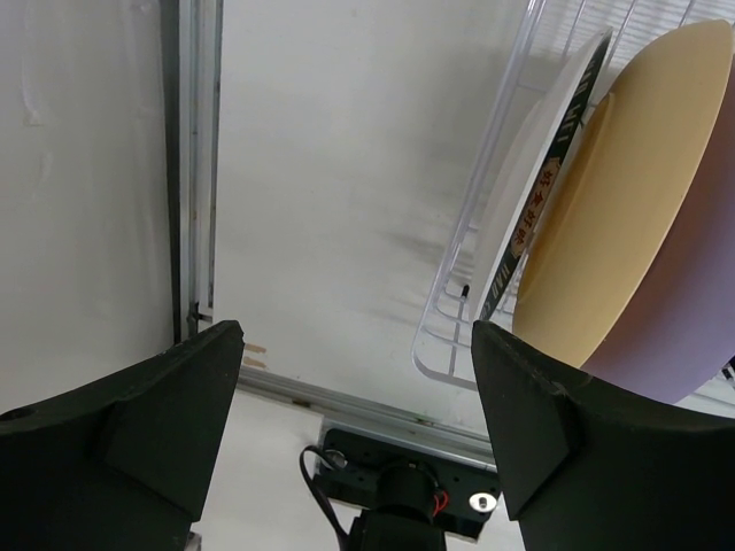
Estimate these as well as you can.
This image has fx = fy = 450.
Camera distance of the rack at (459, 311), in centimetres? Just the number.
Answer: 40.7
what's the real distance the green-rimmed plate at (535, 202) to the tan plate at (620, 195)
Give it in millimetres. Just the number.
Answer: 34
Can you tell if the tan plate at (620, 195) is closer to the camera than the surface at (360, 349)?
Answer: yes
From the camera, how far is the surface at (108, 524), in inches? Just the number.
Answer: 3.0
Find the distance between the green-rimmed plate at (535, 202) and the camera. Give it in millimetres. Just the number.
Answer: 197
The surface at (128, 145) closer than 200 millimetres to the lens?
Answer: no
